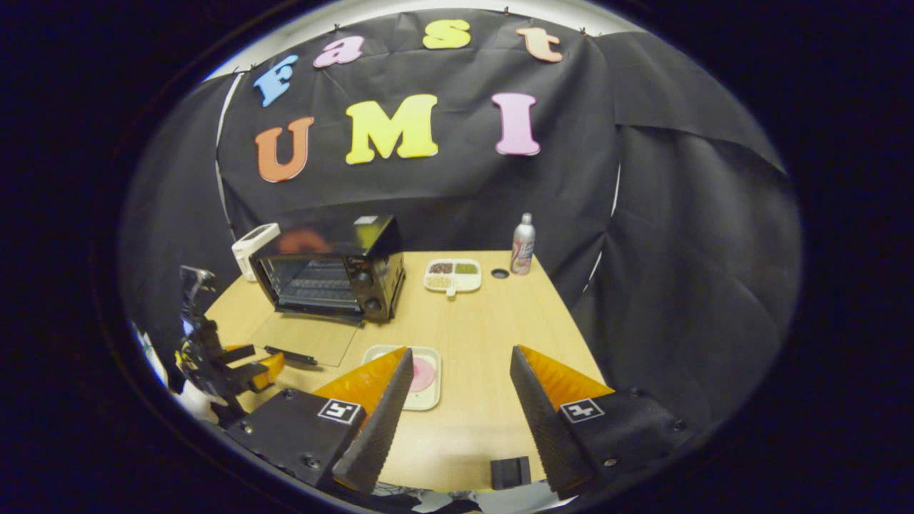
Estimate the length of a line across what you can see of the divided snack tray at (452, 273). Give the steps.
Real size ≈ 15.7 cm
Edge pixels: (424, 277), (481, 277)
Size in pixels = 481 − 424 = 57 px
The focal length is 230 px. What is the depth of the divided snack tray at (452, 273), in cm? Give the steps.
Distance from the camera = focal length × real size / size in pixels = 230 × 15.7 / 57 = 63.4 cm
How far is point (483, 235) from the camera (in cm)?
87.7
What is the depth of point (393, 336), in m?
0.442
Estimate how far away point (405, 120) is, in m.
0.669
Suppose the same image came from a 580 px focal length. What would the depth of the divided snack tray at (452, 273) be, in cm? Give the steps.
Distance from the camera = focal length × real size / size in pixels = 580 × 15.7 / 57 = 159.8 cm
